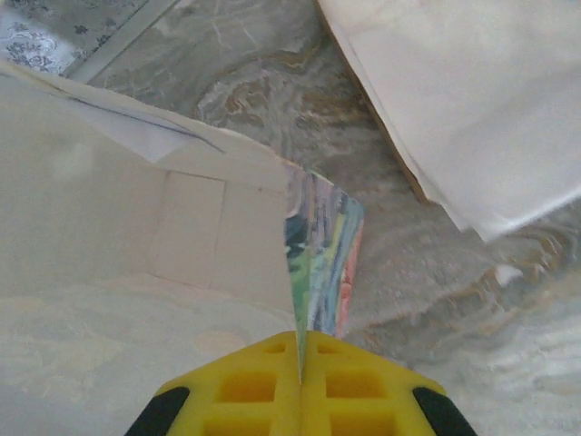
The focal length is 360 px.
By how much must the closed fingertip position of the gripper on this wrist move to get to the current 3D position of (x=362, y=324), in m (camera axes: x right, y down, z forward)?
(0.064, 0.067, 0.249)

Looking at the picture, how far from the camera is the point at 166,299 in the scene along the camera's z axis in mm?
331

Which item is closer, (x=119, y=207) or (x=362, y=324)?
(x=119, y=207)

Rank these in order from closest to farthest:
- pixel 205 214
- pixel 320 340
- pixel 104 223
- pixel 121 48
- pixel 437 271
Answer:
pixel 320 340 → pixel 104 223 → pixel 437 271 → pixel 205 214 → pixel 121 48

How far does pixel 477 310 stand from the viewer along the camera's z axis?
0.322 metres

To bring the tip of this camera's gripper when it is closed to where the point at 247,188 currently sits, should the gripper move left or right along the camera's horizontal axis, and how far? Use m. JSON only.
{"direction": "left", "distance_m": 0.047}

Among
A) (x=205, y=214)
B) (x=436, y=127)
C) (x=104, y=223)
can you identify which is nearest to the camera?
(x=436, y=127)

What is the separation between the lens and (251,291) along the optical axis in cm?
34.5

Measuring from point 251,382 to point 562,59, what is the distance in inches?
13.30

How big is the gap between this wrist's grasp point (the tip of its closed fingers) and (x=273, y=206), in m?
0.250

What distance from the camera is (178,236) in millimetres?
357

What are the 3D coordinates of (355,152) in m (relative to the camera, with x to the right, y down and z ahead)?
(0.058, -0.063, 0.339)

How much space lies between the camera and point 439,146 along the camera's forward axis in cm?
27.6

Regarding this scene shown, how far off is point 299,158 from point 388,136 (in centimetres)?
9.1

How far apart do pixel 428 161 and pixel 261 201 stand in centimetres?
15.2

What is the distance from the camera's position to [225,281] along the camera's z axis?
1.147 feet

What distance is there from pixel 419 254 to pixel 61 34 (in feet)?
1.387

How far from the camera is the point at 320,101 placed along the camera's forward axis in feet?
1.130

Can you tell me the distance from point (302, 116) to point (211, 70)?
0.108 m

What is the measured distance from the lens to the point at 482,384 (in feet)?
1.060

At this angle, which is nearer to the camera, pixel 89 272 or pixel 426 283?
pixel 89 272

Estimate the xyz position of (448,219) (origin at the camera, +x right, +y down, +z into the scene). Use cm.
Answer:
(14.1, 0.1, 32.5)

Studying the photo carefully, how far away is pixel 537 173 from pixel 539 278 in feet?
0.401

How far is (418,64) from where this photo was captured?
0.962ft

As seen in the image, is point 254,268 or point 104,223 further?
point 254,268

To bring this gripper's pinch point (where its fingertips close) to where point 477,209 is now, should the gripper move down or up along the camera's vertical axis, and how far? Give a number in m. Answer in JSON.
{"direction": "up", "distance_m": 0.041}

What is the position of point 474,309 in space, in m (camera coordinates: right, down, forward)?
(0.164, 0.083, 0.323)
